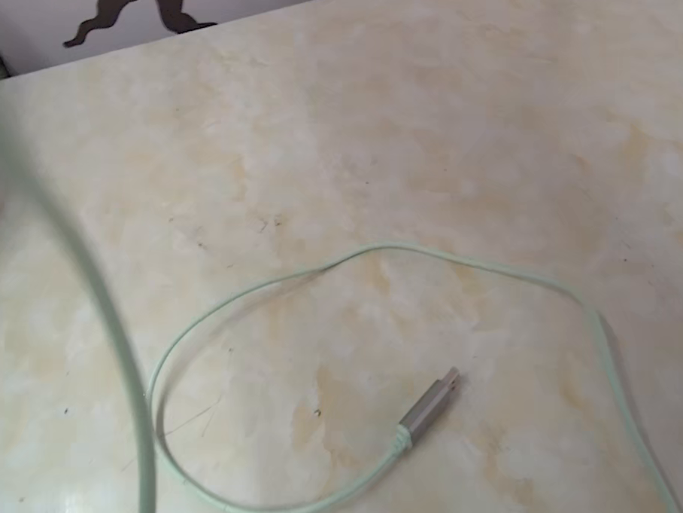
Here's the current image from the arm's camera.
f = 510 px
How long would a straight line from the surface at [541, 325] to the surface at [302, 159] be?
approx. 21.0 centimeters

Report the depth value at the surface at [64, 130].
approx. 44.3 centimeters

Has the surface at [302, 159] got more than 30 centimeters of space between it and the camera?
yes

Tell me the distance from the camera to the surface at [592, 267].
approx. 34.6 centimeters

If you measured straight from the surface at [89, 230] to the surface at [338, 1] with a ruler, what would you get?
approx. 36.1 centimeters

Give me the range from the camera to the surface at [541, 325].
approx. 32.0 centimeters

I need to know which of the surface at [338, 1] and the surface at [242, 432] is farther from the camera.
the surface at [338, 1]

